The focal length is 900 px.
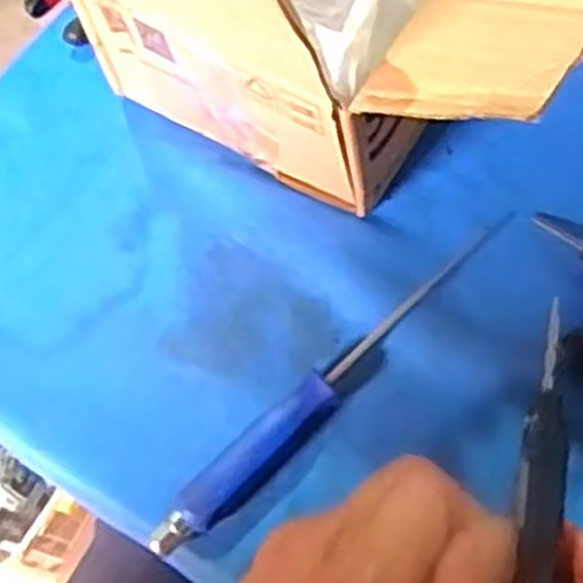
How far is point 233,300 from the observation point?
425 mm

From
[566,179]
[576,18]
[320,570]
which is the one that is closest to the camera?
[320,570]

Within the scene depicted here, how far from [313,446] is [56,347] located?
0.123m

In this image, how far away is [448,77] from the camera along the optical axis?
32.8 cm

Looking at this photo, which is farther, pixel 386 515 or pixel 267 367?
pixel 267 367

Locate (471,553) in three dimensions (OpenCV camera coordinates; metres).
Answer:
(0.055, 0.079, 0.283)

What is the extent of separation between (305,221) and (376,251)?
37mm

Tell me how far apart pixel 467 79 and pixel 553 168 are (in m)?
0.128

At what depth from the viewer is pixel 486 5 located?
34.2 centimetres

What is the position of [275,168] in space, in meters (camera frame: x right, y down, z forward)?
(-0.007, -0.060, 0.437)

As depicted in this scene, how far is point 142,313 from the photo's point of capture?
0.428 meters

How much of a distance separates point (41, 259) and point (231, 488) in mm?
149

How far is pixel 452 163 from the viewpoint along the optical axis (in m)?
0.442

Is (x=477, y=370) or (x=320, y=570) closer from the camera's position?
(x=320, y=570)

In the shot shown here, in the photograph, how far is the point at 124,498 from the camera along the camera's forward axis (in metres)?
0.391

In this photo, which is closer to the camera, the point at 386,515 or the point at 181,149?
the point at 386,515

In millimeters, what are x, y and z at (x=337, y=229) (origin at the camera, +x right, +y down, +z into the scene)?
(22, -30, 432)

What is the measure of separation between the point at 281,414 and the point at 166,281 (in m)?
0.090

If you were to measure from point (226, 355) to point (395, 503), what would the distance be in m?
0.146

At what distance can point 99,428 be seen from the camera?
0.405 m

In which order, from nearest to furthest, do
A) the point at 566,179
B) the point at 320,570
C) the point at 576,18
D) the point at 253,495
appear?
the point at 320,570, the point at 576,18, the point at 253,495, the point at 566,179

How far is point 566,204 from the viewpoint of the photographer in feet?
1.387

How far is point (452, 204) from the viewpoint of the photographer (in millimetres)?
433
